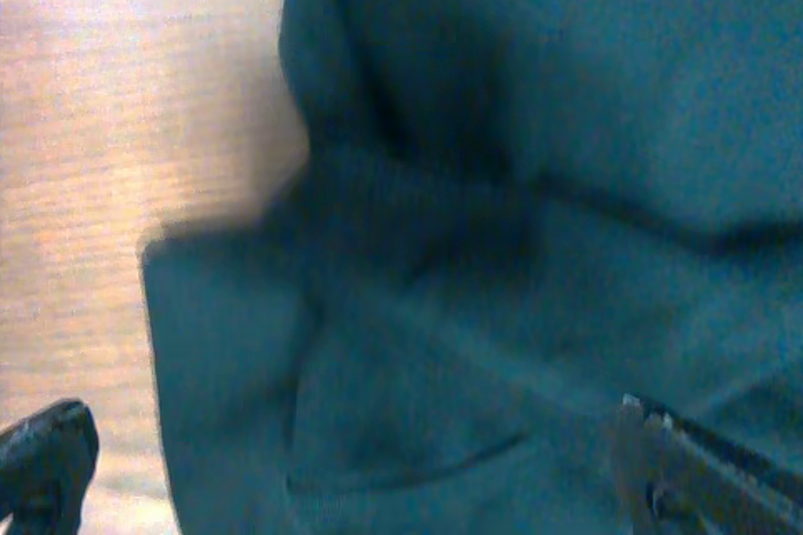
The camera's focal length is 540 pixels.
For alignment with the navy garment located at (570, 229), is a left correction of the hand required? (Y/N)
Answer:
N.
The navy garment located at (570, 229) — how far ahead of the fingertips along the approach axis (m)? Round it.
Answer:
Approx. 0.11 metres.
